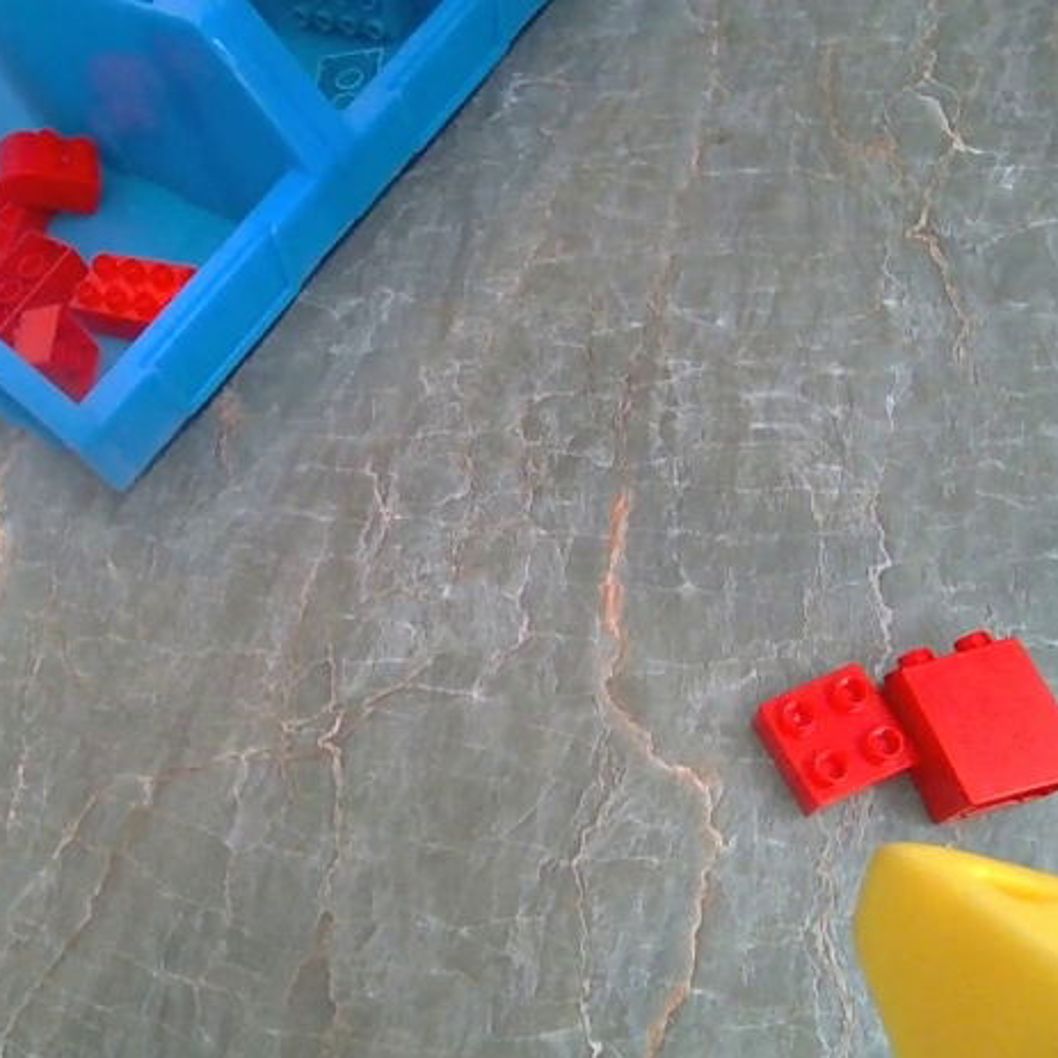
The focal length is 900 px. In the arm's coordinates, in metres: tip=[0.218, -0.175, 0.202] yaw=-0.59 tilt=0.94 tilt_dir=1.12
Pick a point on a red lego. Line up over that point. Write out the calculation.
Red lego: pixel (995, 741)
Where the gripper would land: (551, 967)
Error right in the picture ≈ 0.121 m
Error up in the picture ≈ 0.050 m
Picture right, in the arm's axes = (cos(yaw), sin(yaw)) = (cos(-0.59), sin(-0.59)) = (0.831, -0.556)
Picture up, in the arm's axes = (-sin(yaw), cos(yaw)) = (0.556, 0.831)
Move = error right × picture right + error up × picture up = 0.121 × (0.831, -0.556) + 0.050 × (0.556, 0.831) = (0.128, -0.026) m
Goal = tip + move = (0.218, -0.175) + (0.128, -0.026) = (0.346, -0.201) m
Distance to move = √(0.128² + (-0.026)²) = 0.131 m
Lined up to begin with (within 0.02 m)? 0.131 ≥ 0.02, so no
